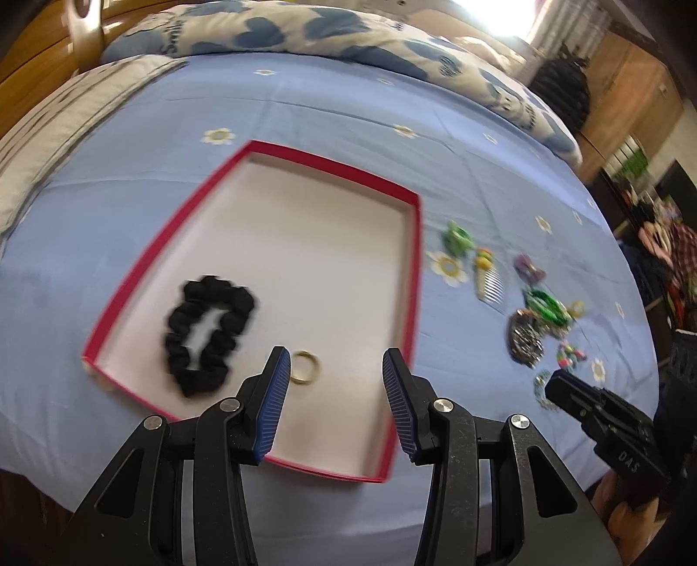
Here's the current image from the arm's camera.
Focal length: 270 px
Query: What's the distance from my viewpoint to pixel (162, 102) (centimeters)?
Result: 33.2
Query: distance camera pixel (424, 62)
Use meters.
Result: 0.586
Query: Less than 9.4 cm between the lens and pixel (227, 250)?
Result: no
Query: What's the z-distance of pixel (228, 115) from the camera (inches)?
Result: 13.1
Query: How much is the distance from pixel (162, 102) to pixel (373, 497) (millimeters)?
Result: 631
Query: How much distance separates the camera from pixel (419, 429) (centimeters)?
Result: 7.0
